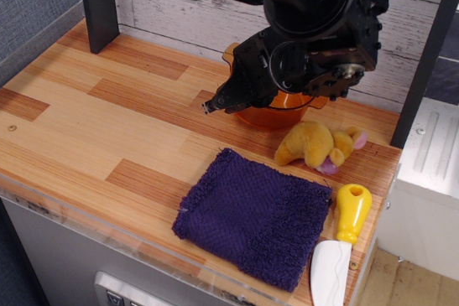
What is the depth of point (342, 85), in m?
0.344
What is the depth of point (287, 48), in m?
0.375
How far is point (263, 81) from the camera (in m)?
0.403
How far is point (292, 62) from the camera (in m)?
0.366
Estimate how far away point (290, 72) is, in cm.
36.7
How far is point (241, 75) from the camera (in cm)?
41.9
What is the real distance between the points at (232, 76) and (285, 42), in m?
0.053
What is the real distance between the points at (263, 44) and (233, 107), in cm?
7.9
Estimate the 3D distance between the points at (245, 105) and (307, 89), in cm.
8.1
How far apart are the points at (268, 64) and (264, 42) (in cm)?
1.7
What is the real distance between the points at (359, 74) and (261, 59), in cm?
8.9
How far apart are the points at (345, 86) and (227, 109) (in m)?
0.137
